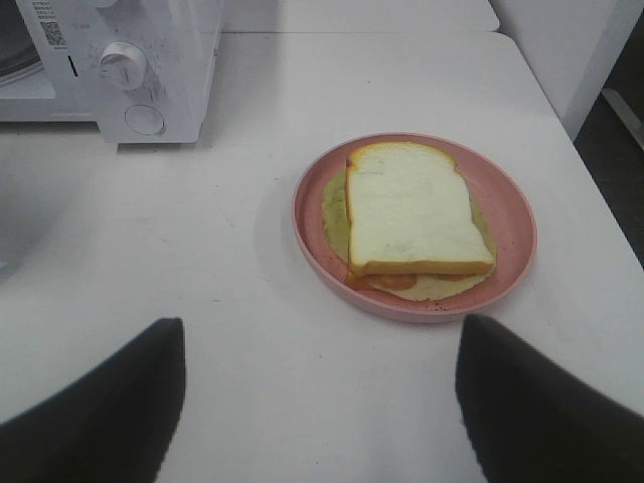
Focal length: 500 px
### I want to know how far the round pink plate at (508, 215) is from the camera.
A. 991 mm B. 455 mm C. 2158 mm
B.

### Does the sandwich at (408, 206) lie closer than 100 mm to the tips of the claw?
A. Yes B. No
B.

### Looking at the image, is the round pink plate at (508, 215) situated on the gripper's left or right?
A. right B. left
A.

